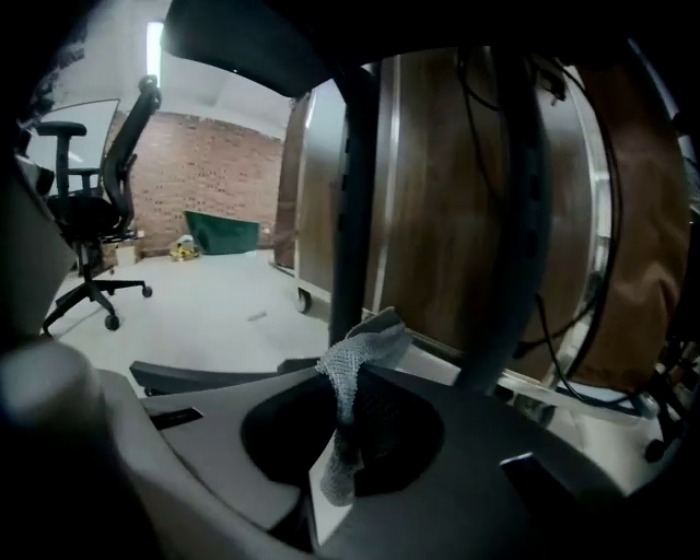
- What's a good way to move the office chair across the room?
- Roll it gently on its casters.
- Estimate how far from the lens the post at (356, 198) is. Answer in a sentence.
- The post at (356, 198) is at a depth of 18.9 cm.
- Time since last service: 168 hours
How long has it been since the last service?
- It has been 168 hours since the last service.
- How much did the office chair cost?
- Can't tell from the photo.
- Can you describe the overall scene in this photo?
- This is a wide, distorted view of an indoor room with a pale floor and a brick wall at the back. A dark office chair stands on the left, and dark upright posts and brown panels fill the middle and right. In the foreground, a textured grey item hangs over a dark opening in a grey surface.
- depth of the spot at (411, 307)
Answer in a sentence.
- Measured from the camera, the spot at (411, 307) is 31.0 cm away.
- Depth reading at the spot at (448, 256)? Answer in a sentence.
- Looking through the camera, the spot at (448, 256) is about 25.1 cm away.
